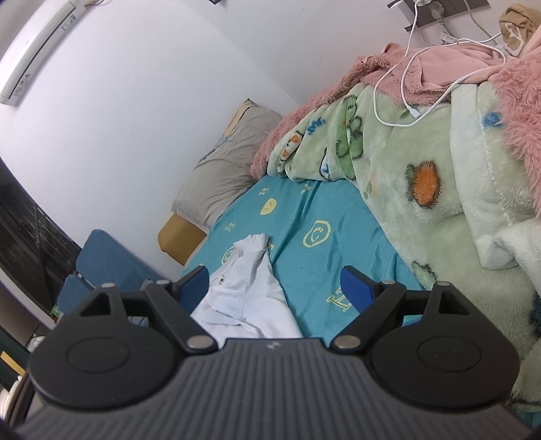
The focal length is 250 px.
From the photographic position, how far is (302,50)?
2.902 feet

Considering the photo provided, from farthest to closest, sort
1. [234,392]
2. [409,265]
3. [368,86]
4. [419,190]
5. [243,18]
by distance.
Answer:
1. [243,18]
2. [368,86]
3. [409,265]
4. [419,190]
5. [234,392]

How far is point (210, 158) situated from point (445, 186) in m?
1.10

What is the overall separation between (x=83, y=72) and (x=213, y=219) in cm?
121.7

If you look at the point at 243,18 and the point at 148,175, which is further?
the point at 148,175

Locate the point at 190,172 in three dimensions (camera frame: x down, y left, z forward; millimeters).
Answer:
(-201, 460, 1307)

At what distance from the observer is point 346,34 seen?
634mm

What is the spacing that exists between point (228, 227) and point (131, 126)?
82.9cm

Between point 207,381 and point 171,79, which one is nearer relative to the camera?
point 207,381

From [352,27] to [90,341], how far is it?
0.85 m

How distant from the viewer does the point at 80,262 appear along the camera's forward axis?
3.952ft

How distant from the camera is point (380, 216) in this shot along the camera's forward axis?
0.37m

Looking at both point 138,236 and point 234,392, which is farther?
point 138,236

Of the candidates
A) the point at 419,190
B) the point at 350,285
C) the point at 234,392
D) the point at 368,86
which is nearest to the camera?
the point at 234,392

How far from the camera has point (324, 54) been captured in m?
0.81

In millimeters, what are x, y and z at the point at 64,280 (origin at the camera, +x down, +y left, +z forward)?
(520, 1543, 1304)

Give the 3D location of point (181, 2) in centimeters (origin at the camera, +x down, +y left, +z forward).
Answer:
(-122.8, 55.3, 103.4)

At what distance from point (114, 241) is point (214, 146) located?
0.83 m

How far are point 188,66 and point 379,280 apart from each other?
137.1cm

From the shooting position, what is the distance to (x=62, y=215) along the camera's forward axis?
1153 millimetres

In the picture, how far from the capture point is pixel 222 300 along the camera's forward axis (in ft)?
1.86

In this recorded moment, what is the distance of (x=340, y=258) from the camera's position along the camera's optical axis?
44.1 cm

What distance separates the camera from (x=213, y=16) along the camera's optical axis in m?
1.01
